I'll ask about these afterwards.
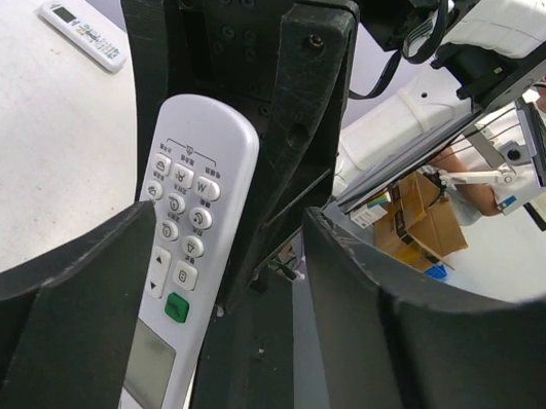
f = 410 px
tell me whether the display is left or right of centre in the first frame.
left

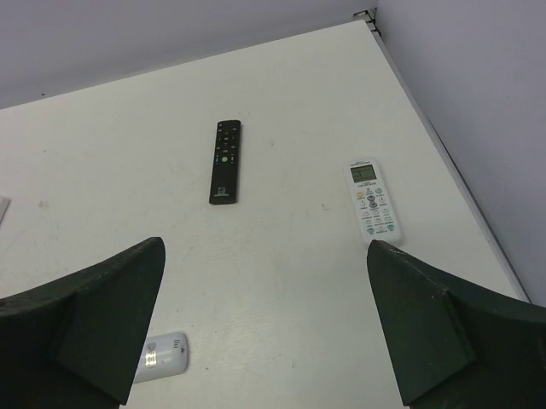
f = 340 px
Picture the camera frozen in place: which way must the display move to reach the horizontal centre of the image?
left

